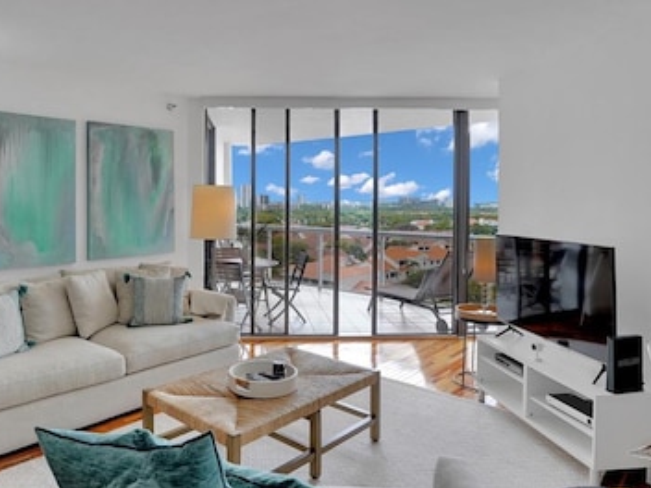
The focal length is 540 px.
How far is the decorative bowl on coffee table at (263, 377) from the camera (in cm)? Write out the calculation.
Edge pixels: (228, 377), (298, 377)
Physical size ≈ 36.2 cm
Apparent size = 298 − 228 = 70 px
Depth = focal length × physical size ÷ apparent size = 540 × 36.2 ÷ 70 = 279.3 cm
